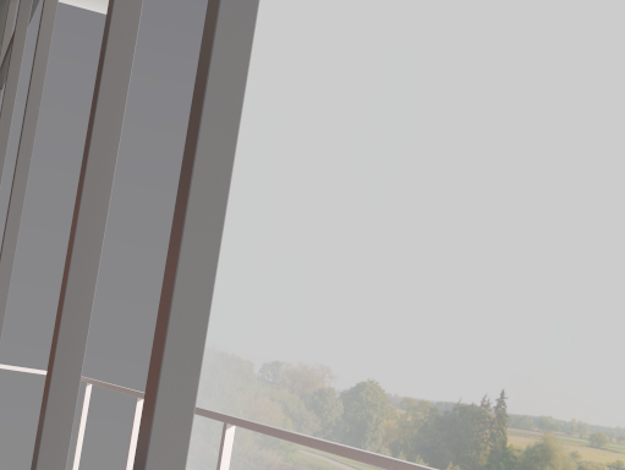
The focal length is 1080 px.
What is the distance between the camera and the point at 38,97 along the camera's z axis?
10.0ft

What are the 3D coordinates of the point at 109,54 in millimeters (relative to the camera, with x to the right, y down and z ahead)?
(-255, -225, 1391)

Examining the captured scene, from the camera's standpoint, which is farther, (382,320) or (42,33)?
(382,320)

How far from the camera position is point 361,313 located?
897 inches

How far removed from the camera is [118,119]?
139 cm

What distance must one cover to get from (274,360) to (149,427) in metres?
22.4

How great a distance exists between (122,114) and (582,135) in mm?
21457

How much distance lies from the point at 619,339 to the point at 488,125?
5167 mm

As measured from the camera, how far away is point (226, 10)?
3.29 ft

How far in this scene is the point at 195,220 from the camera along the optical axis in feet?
3.20

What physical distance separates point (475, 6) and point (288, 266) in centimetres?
675

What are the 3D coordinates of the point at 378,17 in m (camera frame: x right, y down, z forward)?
(1.43, -4.67, 23.90)

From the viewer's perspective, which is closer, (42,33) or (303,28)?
(42,33)

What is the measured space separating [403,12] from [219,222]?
23.3 m

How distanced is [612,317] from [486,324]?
2487mm

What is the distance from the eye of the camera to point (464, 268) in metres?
22.3

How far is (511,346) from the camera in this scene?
21658mm

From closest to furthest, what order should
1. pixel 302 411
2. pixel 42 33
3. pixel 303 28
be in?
pixel 42 33
pixel 302 411
pixel 303 28

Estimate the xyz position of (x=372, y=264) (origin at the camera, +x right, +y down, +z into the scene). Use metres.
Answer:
(1.27, 0.64, 22.91)

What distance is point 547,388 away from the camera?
21.3m

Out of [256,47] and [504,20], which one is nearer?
[504,20]

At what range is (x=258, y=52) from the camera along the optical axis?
24671mm

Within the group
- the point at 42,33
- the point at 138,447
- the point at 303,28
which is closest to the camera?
the point at 138,447
